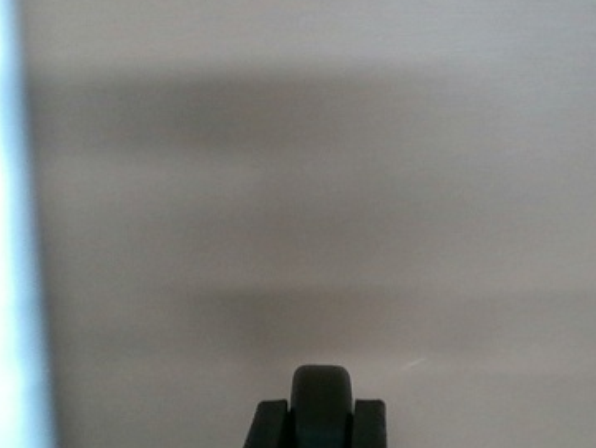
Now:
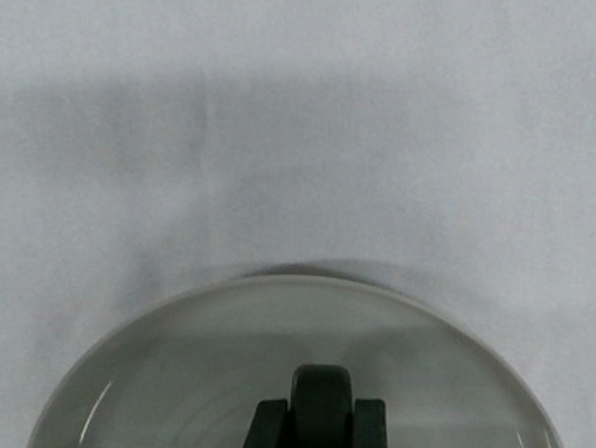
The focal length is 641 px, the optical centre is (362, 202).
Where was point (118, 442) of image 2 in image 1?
out of view
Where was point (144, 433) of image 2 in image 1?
out of view
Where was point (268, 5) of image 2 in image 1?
out of view
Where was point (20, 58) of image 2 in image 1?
out of view
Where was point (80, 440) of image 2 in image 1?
out of view
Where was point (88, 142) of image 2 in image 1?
out of view
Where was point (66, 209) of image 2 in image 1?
out of view
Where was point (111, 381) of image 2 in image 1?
out of view
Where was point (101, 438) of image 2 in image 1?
out of view
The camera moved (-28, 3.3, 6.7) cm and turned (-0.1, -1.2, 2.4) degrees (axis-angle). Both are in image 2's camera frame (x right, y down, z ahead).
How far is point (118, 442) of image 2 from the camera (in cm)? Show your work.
Match in image 1: out of view, so can't triangulate
Depth by eye ≈ 21.1 cm
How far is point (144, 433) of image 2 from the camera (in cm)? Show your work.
Match in image 1: out of view, so can't triangulate
Depth by eye ≈ 21.1 cm
